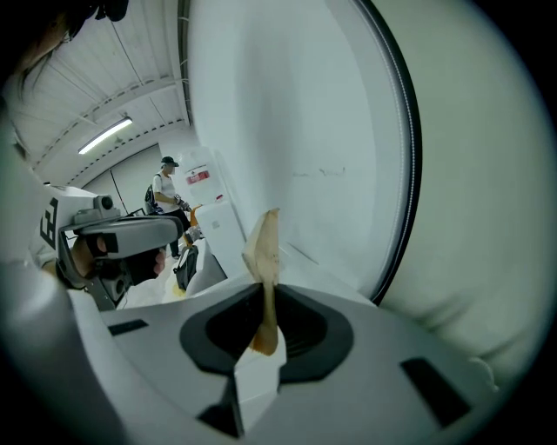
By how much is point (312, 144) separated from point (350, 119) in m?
0.064

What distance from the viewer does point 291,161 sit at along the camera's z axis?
0.219m

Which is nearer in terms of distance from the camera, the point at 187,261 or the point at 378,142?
the point at 378,142

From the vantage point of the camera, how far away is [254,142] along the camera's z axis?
316mm

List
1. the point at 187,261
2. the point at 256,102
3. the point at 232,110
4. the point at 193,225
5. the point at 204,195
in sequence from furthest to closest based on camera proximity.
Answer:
the point at 193,225 → the point at 187,261 → the point at 204,195 → the point at 232,110 → the point at 256,102

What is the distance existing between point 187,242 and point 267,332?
5.627ft

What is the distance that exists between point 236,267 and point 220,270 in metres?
0.143

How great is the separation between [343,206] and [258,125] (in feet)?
0.844

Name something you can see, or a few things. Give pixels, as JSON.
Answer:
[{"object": "packet", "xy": [264, 247]}]

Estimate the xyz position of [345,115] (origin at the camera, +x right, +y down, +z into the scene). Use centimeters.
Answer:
(7.2, -11.0, 10.7)

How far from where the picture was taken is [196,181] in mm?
846

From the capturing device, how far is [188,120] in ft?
7.854

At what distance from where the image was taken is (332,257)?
22.3 cm

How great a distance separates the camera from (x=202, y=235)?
1.459 m

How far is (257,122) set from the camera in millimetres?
261

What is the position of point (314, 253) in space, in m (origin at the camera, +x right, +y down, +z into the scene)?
(0.081, 0.071, 0.270)

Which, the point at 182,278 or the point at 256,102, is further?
the point at 182,278

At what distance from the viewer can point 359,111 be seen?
93 mm
